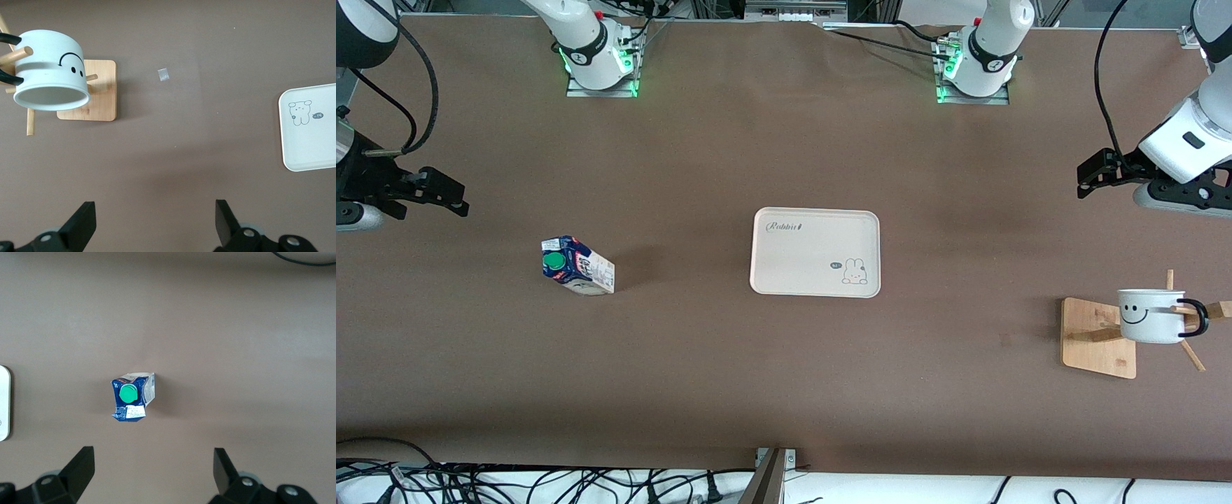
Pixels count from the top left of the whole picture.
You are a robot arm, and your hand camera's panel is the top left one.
**Question:** Compute the real length of the cup at pixel (49, 73).
A: 0.058 m
B: 0.120 m
**Answer:** B

**Question:** Work out how far the cup at pixel (49, 73) is from the tray at pixel (309, 128).
A: 0.596 m
B: 1.083 m
**Answer:** A

